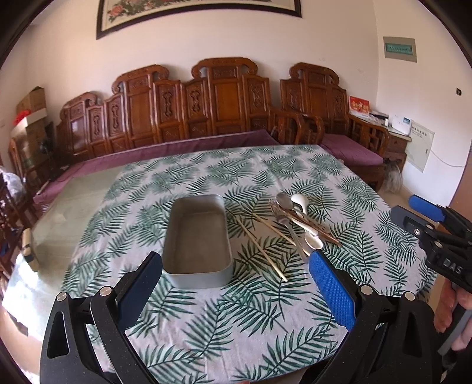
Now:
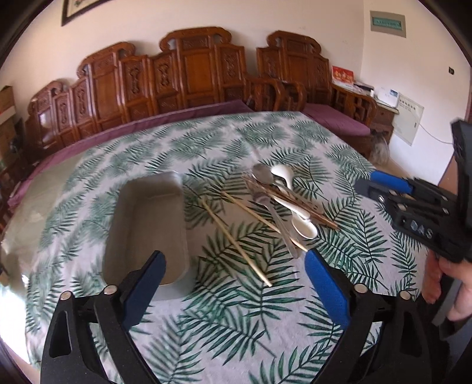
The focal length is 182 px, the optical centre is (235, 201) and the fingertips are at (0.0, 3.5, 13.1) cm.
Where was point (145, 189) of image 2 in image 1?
[191, 207]
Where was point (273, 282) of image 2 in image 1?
[289, 279]
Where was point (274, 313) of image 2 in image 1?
[288, 301]
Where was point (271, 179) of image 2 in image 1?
[291, 205]
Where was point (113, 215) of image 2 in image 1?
[161, 224]
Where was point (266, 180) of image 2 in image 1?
[287, 206]
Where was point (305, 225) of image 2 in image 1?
[314, 241]
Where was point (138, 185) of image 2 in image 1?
[185, 202]
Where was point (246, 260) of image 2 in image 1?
[270, 263]
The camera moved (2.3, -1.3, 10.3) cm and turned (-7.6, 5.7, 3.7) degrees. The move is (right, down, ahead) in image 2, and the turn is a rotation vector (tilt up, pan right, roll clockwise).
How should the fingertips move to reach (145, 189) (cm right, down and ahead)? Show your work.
Same point in image 1: (191, 207)
Lens distortion: too large to triangulate
Depth by eye ≈ 32.1 cm
Right of the camera ≈ -17.4 cm
Down from the camera ≈ -2.2 cm
Offset = (right, down, depth) - fingertips = (-17.4, -2.2, 32.1) - (0.0, 3.5, 13.1) = (-17.4, -5.7, 19.0) cm
Is that point where the fingertips would close? no
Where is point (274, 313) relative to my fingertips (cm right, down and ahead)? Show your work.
Same point in image 1: (288, 301)
Lens distortion: significant, but it mostly cancels in the depth
Without the rotation = (288, 301) rotated by (7.6, -5.7, -3.7) degrees = (271, 267)
Shift in y = 267 - 313 = -46 px
Pixels from centre = 267 - 201 = 66 px
Depth = (focal length × move down - pixels from centre × move ahead) / shift = (182 × (-1.3) - 66 × 10.3) / (-46) = (-236.6 - 679.8) / (-46) = -916.4 / (-46) = 19.9 cm
Right of the camera ≈ 5.0 cm
Down from the camera ≈ 14.6 cm
Offset = (right, down, depth) - fingertips = (5.0, 14.6, 19.9) - (0.0, 3.5, 13.1) = (5.0, 11.1, 6.8) cm
Is that point where the fingertips would close? no
